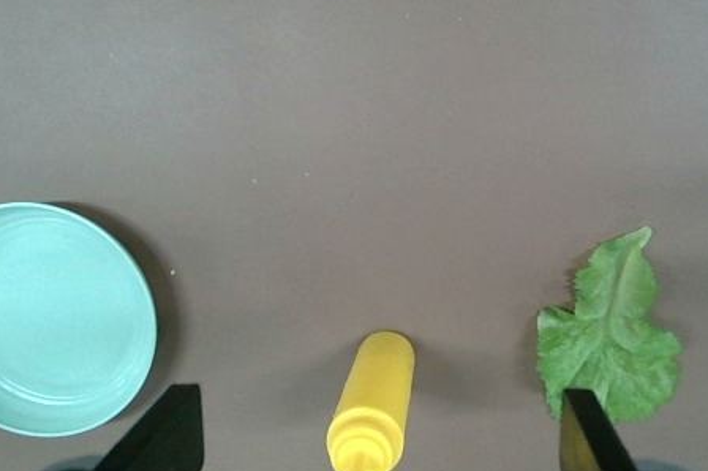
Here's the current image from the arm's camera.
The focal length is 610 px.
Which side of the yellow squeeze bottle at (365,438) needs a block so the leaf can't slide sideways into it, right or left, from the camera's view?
right
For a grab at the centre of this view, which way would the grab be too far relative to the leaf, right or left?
left
